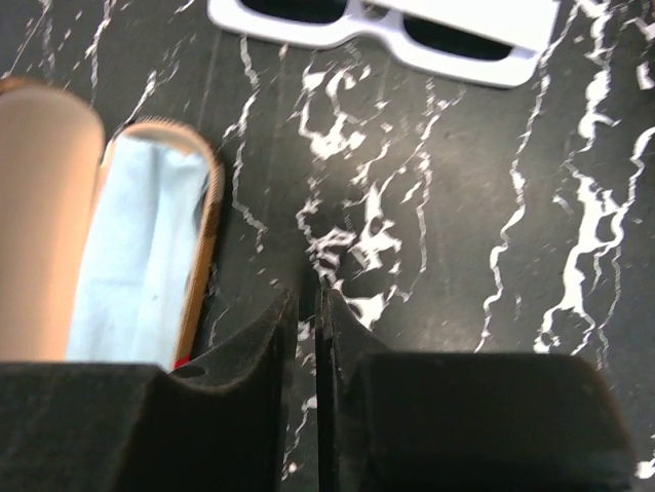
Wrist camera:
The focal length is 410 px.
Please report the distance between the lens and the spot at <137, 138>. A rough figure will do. Looking through the camera, the spot at <137, 138> is about 18 centimeters away.
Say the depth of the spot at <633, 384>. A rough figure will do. The range from the camera to the spot at <633, 384> is 19 centimeters.
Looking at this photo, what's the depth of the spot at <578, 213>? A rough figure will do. The distance between the lens and the spot at <578, 213> is 19 centimeters.
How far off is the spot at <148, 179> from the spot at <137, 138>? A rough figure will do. The 3D distance between the spot at <137, 138> and the spot at <148, 179> comes to 2 centimeters.
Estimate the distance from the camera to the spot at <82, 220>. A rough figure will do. The camera is separated from the spot at <82, 220> by 18 centimeters.
